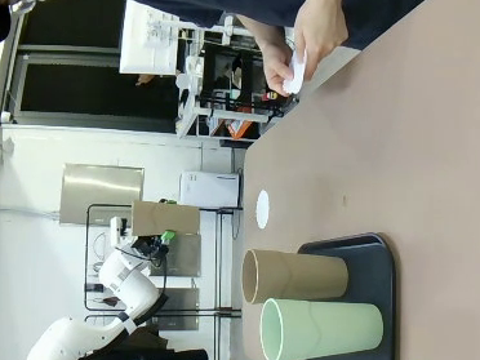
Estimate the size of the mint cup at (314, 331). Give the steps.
Actual span ~ 17.2 cm
Edge pixels: (261, 331), (382, 331)
Apparent span = 382 - 261 = 121 px
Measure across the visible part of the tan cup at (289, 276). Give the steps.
Actual span ~ 16.9 cm
Edge pixels: (243, 276), (347, 276)
Apparent span = 347 - 243 = 104 px
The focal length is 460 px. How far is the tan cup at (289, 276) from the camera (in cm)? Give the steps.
Depth = focal length * actual span / apparent span = 460 * 16.9 / 104 = 74.7 cm
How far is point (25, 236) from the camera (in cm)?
422.6
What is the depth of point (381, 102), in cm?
65.3
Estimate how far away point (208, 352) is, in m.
4.58
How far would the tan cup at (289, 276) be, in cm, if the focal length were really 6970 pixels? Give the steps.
Depth = focal length * actual span / apparent span = 6970 * 16.9 / 104 = 1132.6 cm
